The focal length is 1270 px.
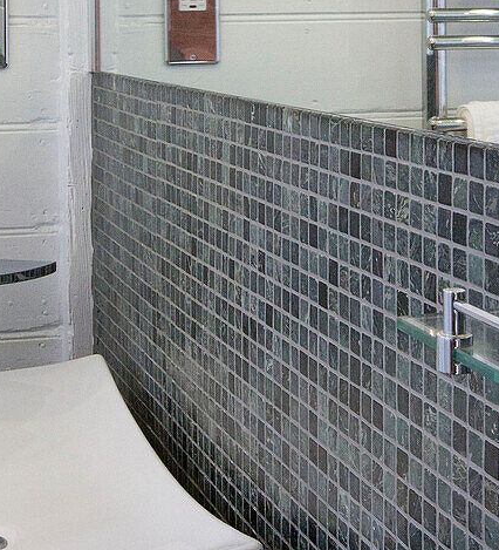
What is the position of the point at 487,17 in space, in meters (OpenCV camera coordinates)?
(0.13, -0.14, 0.69)

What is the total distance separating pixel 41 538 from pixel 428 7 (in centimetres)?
72

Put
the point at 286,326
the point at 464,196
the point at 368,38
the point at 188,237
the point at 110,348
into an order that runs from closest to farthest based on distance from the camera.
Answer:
the point at 464,196
the point at 368,38
the point at 286,326
the point at 188,237
the point at 110,348

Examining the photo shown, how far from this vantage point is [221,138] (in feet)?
4.02

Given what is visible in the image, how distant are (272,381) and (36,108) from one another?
968 millimetres

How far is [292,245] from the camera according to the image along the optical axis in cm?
105

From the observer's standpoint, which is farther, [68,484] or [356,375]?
[68,484]

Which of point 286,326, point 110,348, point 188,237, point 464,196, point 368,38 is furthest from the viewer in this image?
point 110,348

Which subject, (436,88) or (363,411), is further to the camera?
(363,411)

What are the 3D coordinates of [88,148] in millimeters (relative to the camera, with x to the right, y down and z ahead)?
(-249, -196, 1953)

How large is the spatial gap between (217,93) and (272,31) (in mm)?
160

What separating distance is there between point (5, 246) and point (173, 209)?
23.4 inches

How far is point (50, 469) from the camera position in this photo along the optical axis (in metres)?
1.42

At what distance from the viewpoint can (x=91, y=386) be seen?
160 centimetres

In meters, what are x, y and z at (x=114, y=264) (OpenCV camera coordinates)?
(-0.19, -0.02, 1.81)

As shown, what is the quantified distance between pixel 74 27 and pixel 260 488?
100 cm

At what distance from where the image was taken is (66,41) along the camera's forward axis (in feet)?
6.35

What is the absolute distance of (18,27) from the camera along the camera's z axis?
1.92 meters

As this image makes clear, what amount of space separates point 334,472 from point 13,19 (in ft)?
3.83

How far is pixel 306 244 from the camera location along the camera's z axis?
101 cm

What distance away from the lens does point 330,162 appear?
95 cm

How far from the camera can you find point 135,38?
5.34ft

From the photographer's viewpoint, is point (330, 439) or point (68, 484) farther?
point (68, 484)
